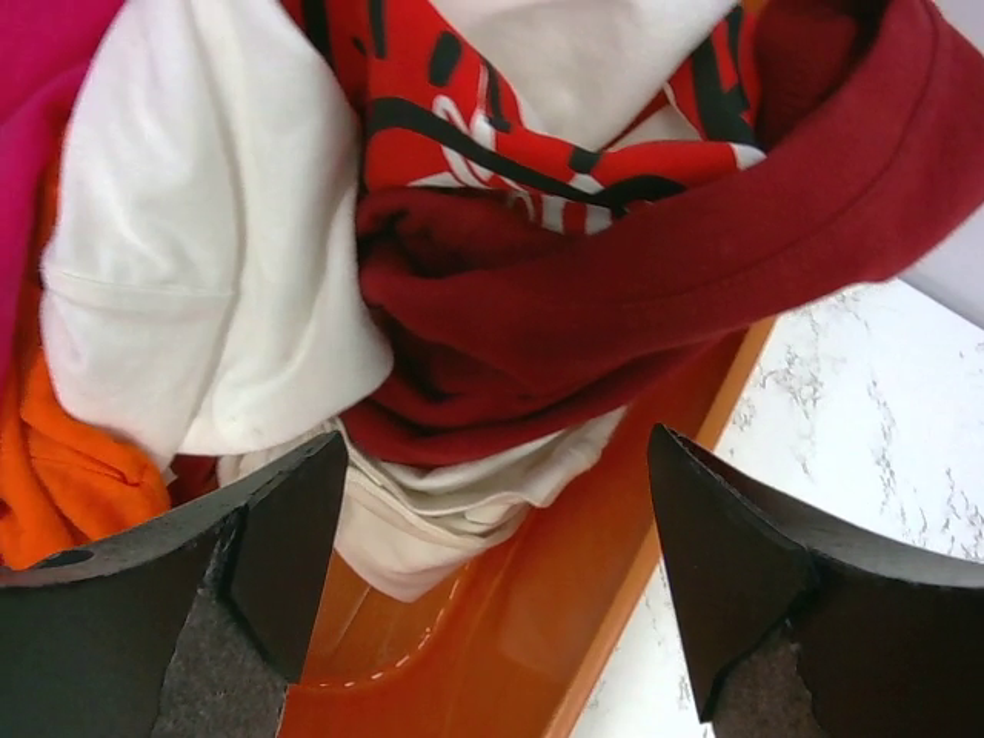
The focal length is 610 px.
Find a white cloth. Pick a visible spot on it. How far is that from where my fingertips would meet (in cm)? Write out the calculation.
Where the fingertips would meet: at (493, 447), depth ≈ 14.9 cm
White cloth: at (206, 326), depth ≈ 17.2 cm
Forward = object depth - fingertip depth = 17.2 - 14.9 = 2.3 cm
Right of the fingertips ≈ -8.3 cm
Down from the fingertips ≈ -3.2 cm
Total distance = √(forward² + right² + down²) = √(2.3² + (-8.3)² + (-3.2)²) = 9.2 cm
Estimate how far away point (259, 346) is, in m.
0.179
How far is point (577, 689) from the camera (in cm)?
17.7
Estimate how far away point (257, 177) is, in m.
0.152
